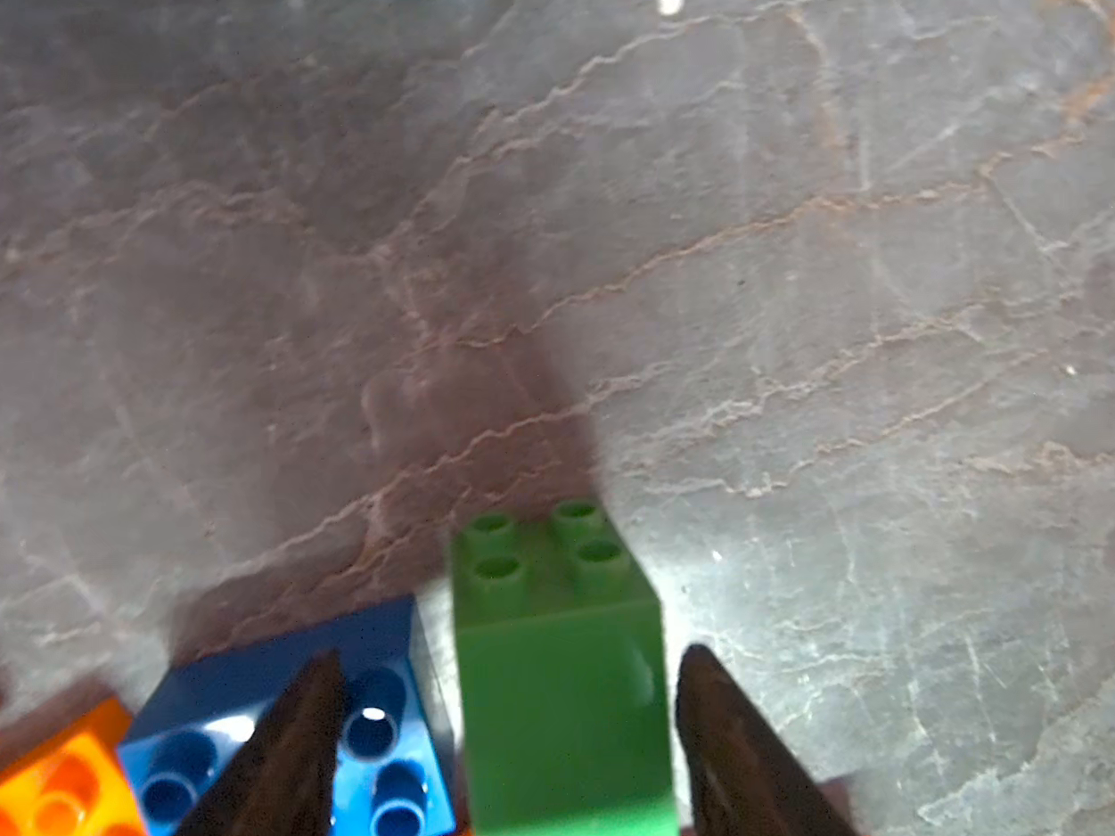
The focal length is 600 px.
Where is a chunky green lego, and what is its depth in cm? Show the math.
Pixel: (555, 604)
Endpoints: (462, 696), (664, 677)
Span in pixels = √((664 − 462)² + (696 − 677)²) = 203 px
True span ≈ 3.0 cm
Distance = focal length × true span / span in pixels = 600 × 3.0 / 203 = 8.9 cm
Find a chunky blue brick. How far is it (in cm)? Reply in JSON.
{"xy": [199, 716], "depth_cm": 10.0}
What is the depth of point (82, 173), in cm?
10.3
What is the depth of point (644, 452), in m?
0.120
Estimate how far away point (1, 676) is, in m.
0.111
